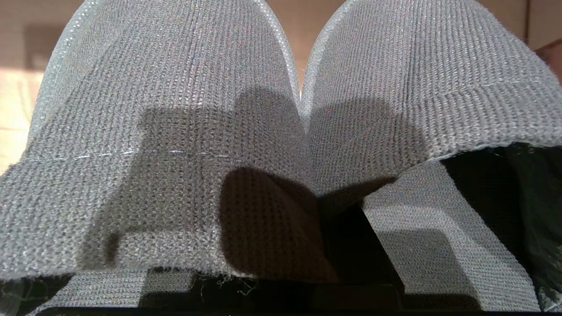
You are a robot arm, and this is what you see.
Estimate the camera's range to pixel <13, 77>. Use inches. Return JSON.
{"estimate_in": 22.0}
From where this photo was taken, how far away is pixel <36, 80>? Use inches. Return JSON.
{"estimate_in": 22.1}
What depth would a depth sensor at the camera report for pixel <292, 25>? Use inches. Return JSON.
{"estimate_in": 19.9}
